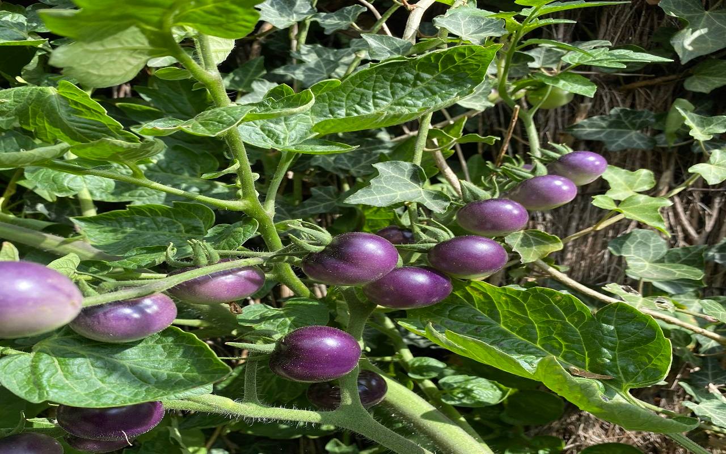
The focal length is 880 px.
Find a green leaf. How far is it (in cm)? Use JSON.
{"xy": [556, 345], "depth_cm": 29.2}
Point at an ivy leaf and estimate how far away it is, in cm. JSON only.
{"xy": [399, 187], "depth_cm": 32.1}
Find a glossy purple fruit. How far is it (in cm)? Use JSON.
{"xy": [110, 420], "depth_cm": 24.9}
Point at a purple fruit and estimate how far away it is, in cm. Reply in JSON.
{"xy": [126, 319], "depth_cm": 22.9}
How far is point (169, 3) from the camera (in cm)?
19.9
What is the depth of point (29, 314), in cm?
19.6
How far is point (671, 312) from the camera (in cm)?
35.5
